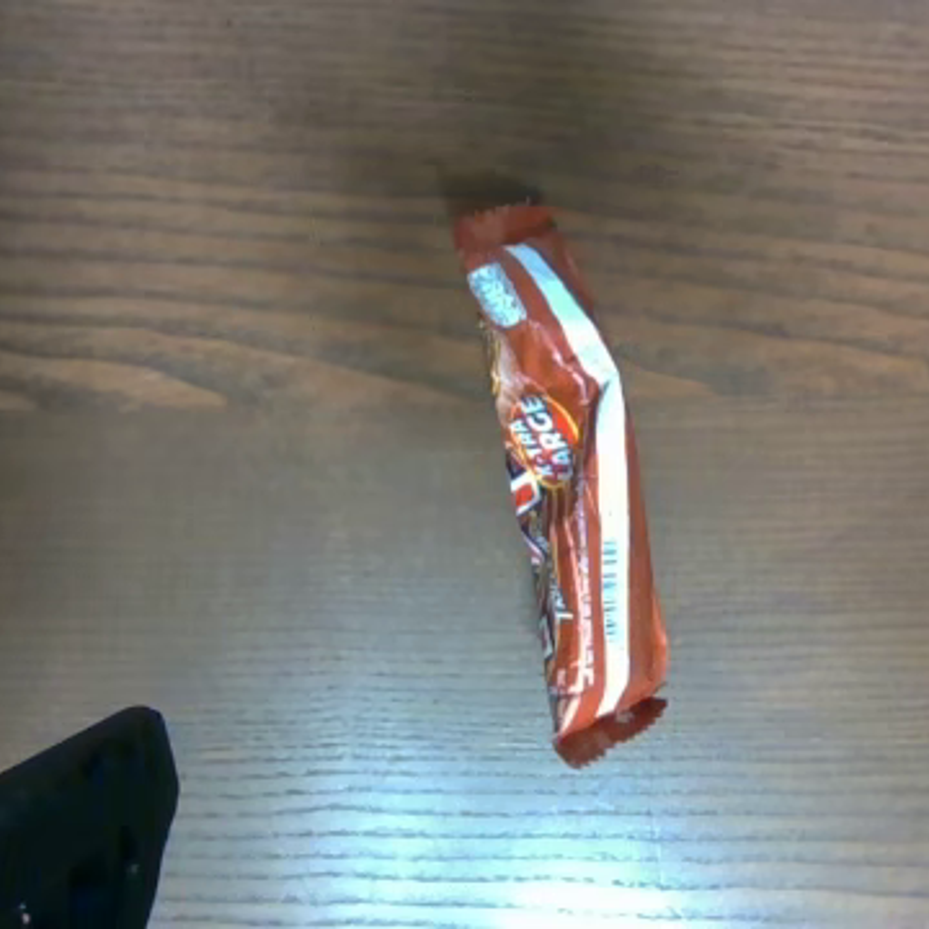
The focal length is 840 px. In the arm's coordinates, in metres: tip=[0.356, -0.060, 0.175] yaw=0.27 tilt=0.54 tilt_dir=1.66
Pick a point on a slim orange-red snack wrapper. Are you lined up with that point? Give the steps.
Slim orange-red snack wrapper: at (553, 375)
Spot straight below the gripper: (504, 607)
Offset right in the image: about 0.014 m
Offset up in the image: about 0.073 m
Image right, in the arm's axes = (cos(yaw), sin(yaw)) = (cos(0.27), sin(0.27)) = (0.964, 0.267)
Image up, in the arm's axes = (-sin(yaw), cos(yaw)) = (-0.267, 0.964)
Move = offset right * image right + offset up * image up = 0.014 * (0.964, 0.267) + 0.073 * (-0.267, 0.964) = (-0.006, 0.074) m
New position = tip + move = (0.356, -0.060) + (-0.006, 0.074) = (0.350, 0.014) m
Distance to move = sqrt((-0.006)^2 + 0.074^2) = 0.074 m
Lined up (within 0.02 m)? 0.074 >= 0.02, so no
